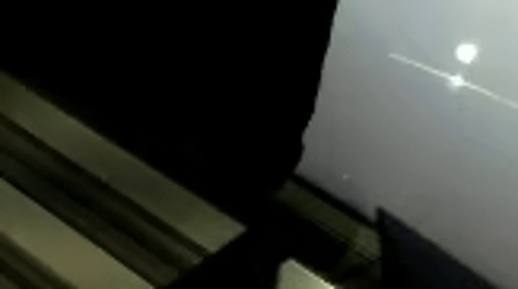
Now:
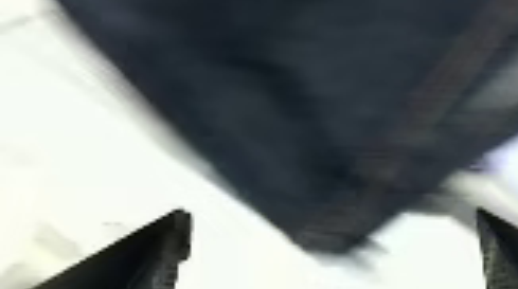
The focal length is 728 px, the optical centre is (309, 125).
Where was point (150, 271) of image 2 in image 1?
on the gripper
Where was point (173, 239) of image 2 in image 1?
on the gripper
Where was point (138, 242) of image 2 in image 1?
on the gripper
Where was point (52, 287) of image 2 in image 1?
on the gripper
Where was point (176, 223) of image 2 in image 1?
on the gripper
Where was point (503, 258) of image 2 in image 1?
on the gripper
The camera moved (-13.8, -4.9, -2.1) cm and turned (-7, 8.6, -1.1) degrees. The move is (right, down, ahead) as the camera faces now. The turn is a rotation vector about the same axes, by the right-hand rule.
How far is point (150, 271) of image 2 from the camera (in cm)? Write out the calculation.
Match in image 1: it moves with the camera, so can't triangulate
Estimated depth: about 13.9 cm
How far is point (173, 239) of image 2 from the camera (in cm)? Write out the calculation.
Match in image 1: it moves with the camera, so can't triangulate
Estimated depth: about 15.2 cm
